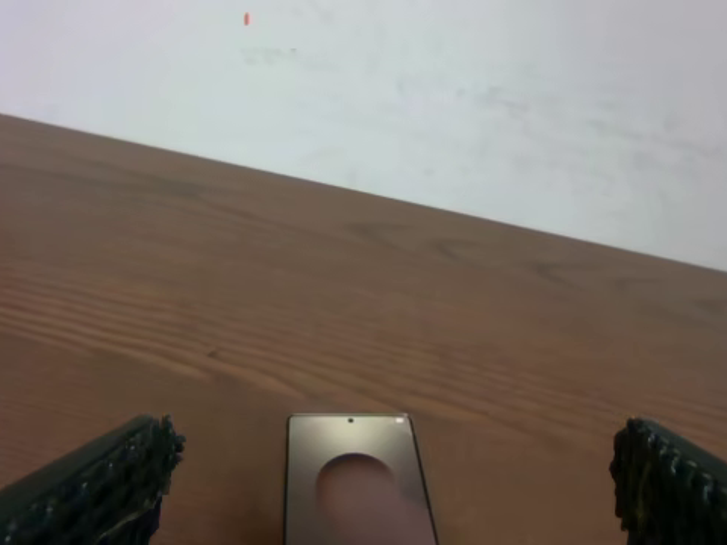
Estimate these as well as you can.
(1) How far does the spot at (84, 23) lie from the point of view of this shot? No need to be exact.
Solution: 56 centimeters.
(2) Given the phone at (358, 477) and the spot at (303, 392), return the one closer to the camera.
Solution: The phone at (358, 477).
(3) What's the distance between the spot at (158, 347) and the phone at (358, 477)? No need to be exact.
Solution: 16 centimeters.
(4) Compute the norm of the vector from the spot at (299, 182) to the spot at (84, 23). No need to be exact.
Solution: 29 centimeters.
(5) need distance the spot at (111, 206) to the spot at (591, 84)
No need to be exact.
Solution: 51 centimeters.
